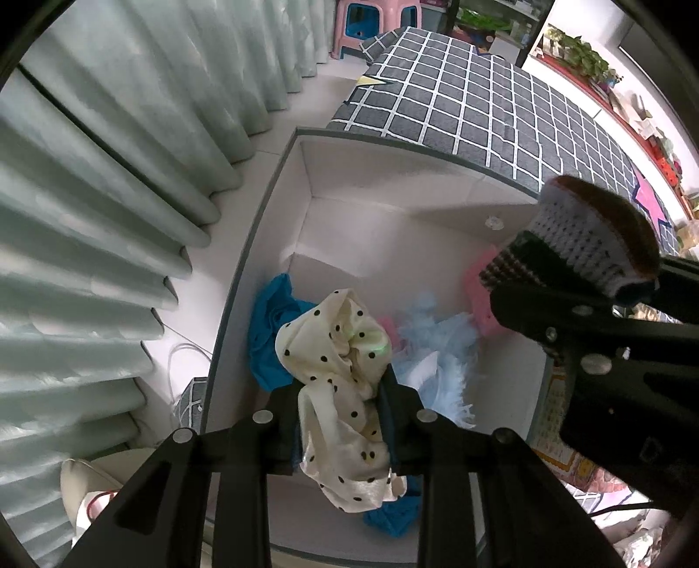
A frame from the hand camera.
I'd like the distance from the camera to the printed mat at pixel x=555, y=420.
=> about 0.133 m
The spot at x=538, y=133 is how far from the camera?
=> about 0.269 m
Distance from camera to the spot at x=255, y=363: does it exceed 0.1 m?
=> yes
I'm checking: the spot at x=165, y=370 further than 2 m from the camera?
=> no
